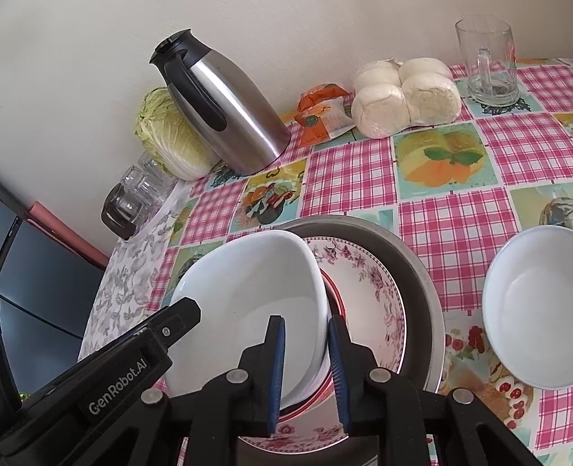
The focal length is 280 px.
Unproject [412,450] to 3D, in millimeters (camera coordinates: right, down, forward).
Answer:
(26, 46, 40)

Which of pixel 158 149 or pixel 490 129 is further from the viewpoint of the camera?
pixel 158 149

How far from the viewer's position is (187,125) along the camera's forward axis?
1.528ft

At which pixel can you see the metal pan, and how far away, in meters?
(420, 286), 0.166 meters

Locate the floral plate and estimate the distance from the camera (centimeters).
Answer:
(371,304), 20.2 centimeters

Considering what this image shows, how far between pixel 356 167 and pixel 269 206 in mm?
134

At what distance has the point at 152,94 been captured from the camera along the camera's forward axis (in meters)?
0.43

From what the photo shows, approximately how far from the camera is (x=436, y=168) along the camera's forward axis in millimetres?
274

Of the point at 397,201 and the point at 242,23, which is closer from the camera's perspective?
the point at 397,201

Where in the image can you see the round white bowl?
(551, 308)

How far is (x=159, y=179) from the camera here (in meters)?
0.60

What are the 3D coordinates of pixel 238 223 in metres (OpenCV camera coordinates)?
(-0.071, -0.014, 0.408)

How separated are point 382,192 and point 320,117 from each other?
0.526ft

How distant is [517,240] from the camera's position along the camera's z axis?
14.4 centimetres

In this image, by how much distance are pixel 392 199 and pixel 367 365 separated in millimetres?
245

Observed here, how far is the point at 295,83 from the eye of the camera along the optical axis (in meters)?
0.51

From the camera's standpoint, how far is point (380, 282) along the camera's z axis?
19.6 cm

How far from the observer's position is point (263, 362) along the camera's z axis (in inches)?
3.16

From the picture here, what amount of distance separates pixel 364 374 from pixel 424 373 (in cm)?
9.3

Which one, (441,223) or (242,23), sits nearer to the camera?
(441,223)
